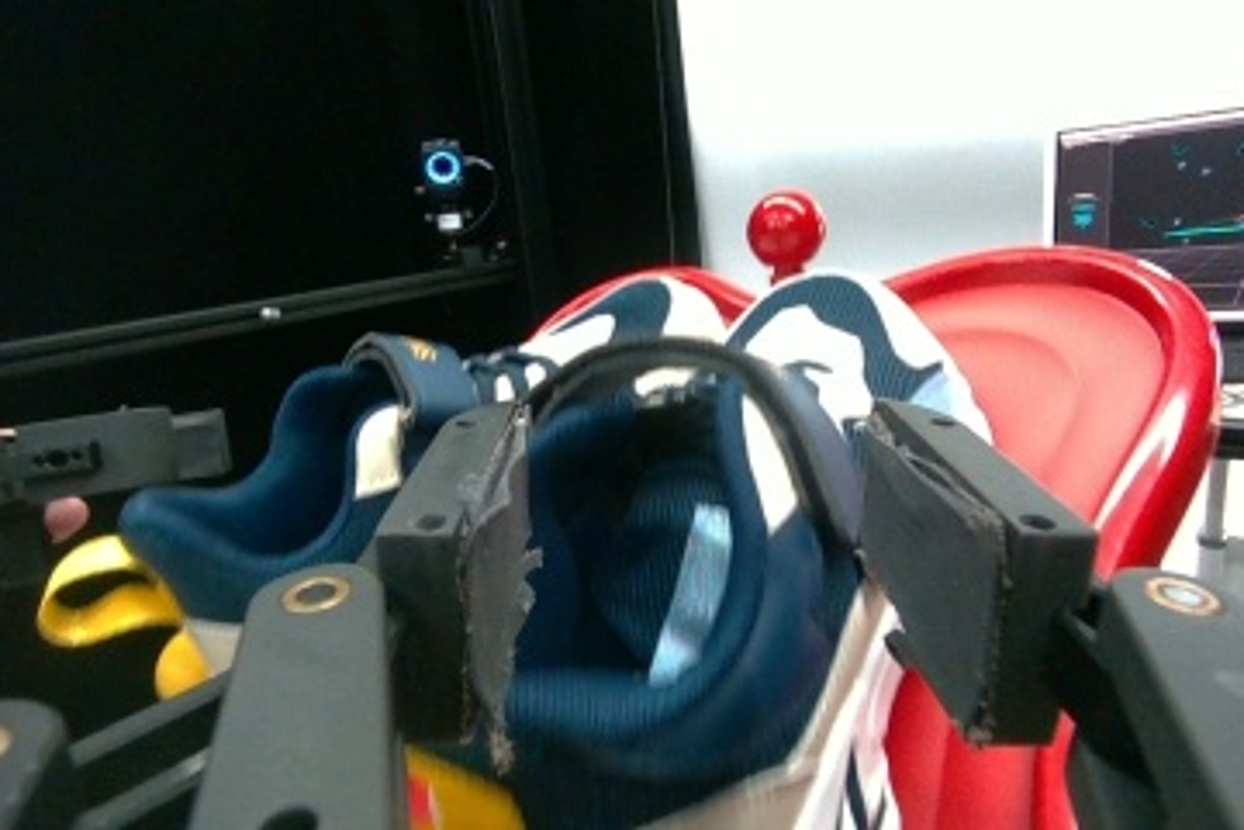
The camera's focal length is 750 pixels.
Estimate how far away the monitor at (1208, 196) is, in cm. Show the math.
True size ≈ 34.1 cm
Opposite edges: (1202, 115), (1218, 322)
Apparent size = √((1218 − 1202)² + (322 − 115)²) = 208 px
Depth = focal length × true size ÷ apparent size = 750 × 34.1 ÷ 208 = 123.0 cm
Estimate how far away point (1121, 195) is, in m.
1.28
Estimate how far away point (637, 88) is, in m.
1.35
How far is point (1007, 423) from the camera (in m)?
0.23
